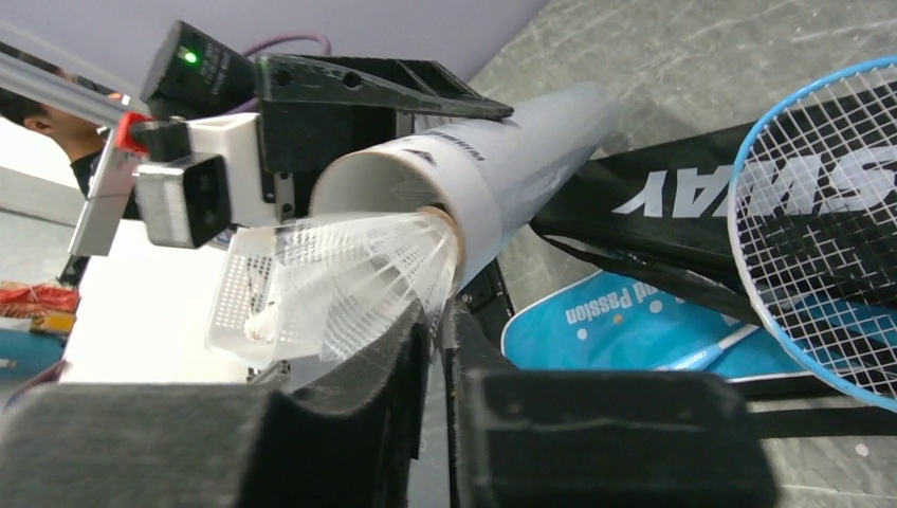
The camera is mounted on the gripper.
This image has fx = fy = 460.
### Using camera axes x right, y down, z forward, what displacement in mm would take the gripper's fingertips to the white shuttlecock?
(-28, -14, 18)

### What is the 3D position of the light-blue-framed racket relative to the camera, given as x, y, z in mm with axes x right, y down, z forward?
(262, -39, 335)

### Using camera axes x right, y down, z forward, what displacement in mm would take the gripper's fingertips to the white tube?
(15, -51, 25)

